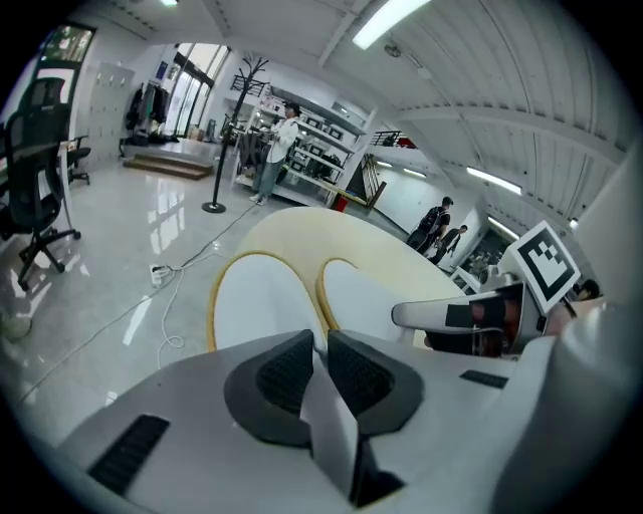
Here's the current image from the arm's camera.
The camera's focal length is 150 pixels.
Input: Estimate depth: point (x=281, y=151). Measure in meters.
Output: 2.020 m
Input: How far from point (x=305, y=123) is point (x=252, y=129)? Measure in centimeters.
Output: 94.9 cm
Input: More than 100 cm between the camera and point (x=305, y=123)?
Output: yes
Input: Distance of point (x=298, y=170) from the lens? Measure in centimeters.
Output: 288.9 cm
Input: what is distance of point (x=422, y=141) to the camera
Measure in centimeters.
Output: 315.0 cm
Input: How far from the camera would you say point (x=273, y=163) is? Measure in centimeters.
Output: 207.4 cm
